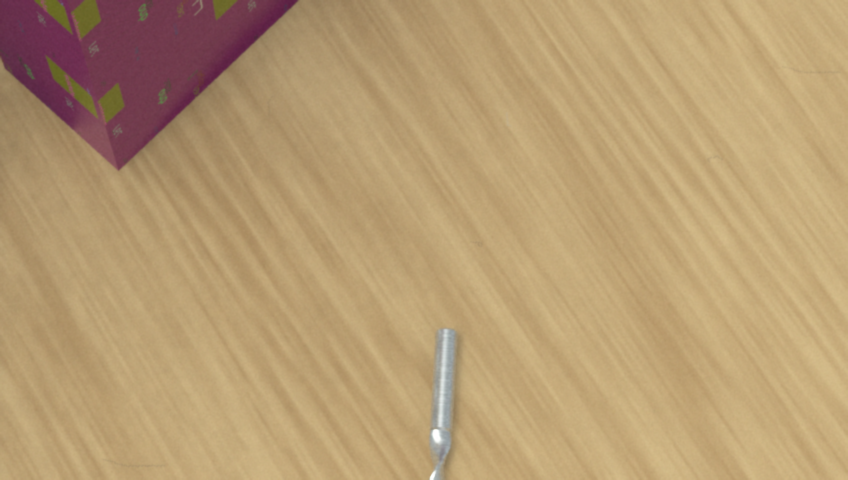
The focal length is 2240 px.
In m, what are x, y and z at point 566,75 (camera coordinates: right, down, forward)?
(0.051, -0.059, 0.802)

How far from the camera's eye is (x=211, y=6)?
0.750m

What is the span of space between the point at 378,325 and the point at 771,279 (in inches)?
5.40

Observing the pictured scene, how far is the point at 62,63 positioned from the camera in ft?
2.382

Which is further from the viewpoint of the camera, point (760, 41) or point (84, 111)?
point (760, 41)

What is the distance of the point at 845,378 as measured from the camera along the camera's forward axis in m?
0.764

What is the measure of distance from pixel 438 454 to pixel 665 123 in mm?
148

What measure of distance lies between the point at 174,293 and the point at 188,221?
1.06 inches

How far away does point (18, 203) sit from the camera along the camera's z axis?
2.566 ft

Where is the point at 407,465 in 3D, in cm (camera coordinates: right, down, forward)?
(-0.6, 7.6, 75.1)

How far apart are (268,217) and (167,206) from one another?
0.117ft

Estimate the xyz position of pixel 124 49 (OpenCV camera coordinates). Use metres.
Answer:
(-0.096, -0.061, 0.718)

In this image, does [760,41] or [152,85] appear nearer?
[152,85]

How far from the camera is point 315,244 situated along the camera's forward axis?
77.8 centimetres

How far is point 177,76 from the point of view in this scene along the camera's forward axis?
769mm

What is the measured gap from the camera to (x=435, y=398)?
0.752 m

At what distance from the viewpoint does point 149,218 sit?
30.74 inches

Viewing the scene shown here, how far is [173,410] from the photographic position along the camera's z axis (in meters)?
0.757

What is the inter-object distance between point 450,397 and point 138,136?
0.142m

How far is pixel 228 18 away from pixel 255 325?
106mm
